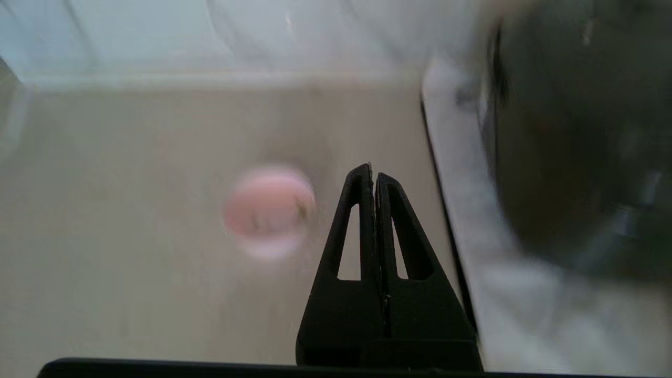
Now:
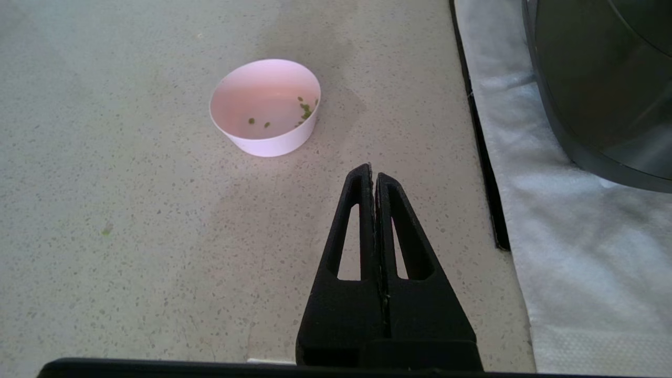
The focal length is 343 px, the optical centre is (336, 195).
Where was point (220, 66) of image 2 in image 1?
[229, 169]
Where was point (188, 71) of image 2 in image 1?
[201, 173]
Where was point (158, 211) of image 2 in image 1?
[171, 304]
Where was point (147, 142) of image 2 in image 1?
[164, 239]
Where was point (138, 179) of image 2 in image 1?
[155, 274]
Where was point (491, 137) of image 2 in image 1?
[460, 234]
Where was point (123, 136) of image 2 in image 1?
[143, 233]
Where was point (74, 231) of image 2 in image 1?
[95, 324]
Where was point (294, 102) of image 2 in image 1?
[292, 203]
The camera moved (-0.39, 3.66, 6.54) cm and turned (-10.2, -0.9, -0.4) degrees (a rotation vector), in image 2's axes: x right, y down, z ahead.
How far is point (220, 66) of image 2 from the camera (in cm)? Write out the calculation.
In image 1: (229, 169)
Lens distortion: small
Corrected for the turn = (229, 169) rotated by (10.2, 0.9, 0.4) degrees = (232, 106)
Disparity in y = 106 - 66 = 40 px
Pixels from centre = 106 - 195 = -89 px
Depth = (focal length × move down - pixels from centre × move ahead) / disparity = (343 × 3.66 - (-89) × 6.54) / 40 = (1255.38 - (-582.06)) / 40 = 1837.44 / 40 = 45.9 cm
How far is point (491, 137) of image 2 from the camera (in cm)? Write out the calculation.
In image 1: (460, 234)
Lens distortion: small
Corrected for the turn = (460, 234) rotated by (10.2, 0.9, 0.4) degrees = (465, 174)
Disparity in y = 174 - 137 = 37 px
Pixels from centre = 174 - 195 = -21 px
Depth = (focal length × move down - pixels from centre × move ahead) / disparity = (343 × 3.66 - (-21) × 6.54) / 37 = (1255.38 - (-137.34)) / 37 = 1392.72 / 37 = 37.6 cm
